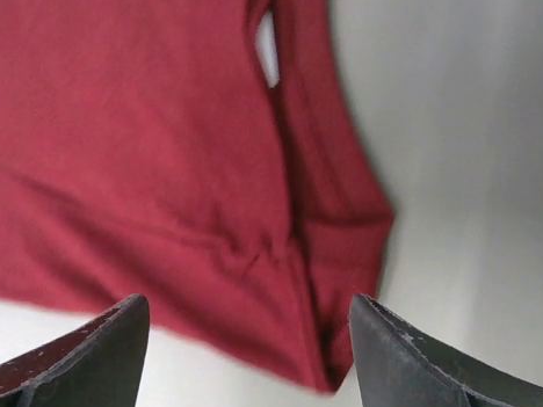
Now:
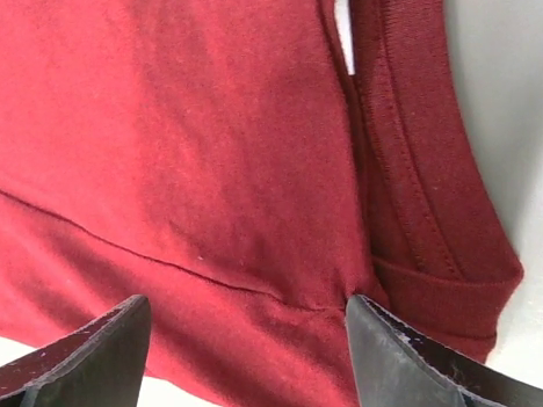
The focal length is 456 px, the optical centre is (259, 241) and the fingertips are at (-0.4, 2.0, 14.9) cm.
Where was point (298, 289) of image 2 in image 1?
[243, 242]
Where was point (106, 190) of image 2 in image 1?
[107, 175]
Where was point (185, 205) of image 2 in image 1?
[164, 183]
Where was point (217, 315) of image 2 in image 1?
[188, 267]
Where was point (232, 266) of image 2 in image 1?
[197, 227]
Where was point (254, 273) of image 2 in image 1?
[213, 231]
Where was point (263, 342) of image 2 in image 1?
[222, 287]
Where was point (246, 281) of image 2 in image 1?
[208, 238]
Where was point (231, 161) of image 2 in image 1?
[196, 148]
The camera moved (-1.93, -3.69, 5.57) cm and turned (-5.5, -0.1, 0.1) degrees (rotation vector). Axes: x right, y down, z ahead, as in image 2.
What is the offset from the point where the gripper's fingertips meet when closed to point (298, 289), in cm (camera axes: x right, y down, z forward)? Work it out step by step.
Same point in image 1: (243, 242)
Lens distortion: small
Corrected for the turn = (243, 242) rotated by (5.5, 0.1, -0.1) degrees = (244, 198)
Shift in y = 198 - 289 = -91 px
Pixels from centre = 198 - 241 = -43 px
Depth = (focal length * move down - pixels from centre * move ahead) / shift = (456 * (-3.69) - (-43) * 5.57) / (-91) = (-1682.64 - (-239.51)) / (-91) = -1443.13 / (-91) = 15.9 cm
Right of the camera = (x - centre x) * depth / focal length = (298 - 259) * 15.9 / 456 = 1.4 cm
Down from the camera = (y - centre y) * depth / focal length = (289 - 241) * 15.9 / 456 = 1.7 cm
From the fingertips = (right, down, depth) - fingertips = (1.4, 1.7, 15.9) - (-0.4, 2.0, 14.9) = (1.8, -0.3, 1.0) cm
Between the fingers? maybe
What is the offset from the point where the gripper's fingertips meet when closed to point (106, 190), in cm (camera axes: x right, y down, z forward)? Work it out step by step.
Same point in image 1: (107, 175)
Lens distortion: small
Corrected for the turn = (107, 175) rotated by (5.5, 0.1, -0.1) degrees = (105, 130)
Shift in y = 130 - 190 = -60 px
Pixels from centre = 130 - 241 = -111 px
Depth = (focal length * move down - pixels from centre * move ahead) / shift = (456 * (-3.69) - (-111) * 5.57) / (-60) = (-1682.64 - (-618.27)) / (-60) = -1064.37 / (-60) = 17.7 cm
Right of the camera = (x - centre x) * depth / focal length = (106 - 259) * 17.7 / 456 = -5.9 cm
Down from the camera = (y - centre y) * depth / focal length = (190 - 241) * 17.7 / 456 = -2.0 cm
From the fingertips = (right, down, depth) - fingertips = (-5.9, -2.0, 17.7) - (-0.4, 2.0, 14.9) = (-5.5, -4.0, 2.8) cm
Between the fingers? no
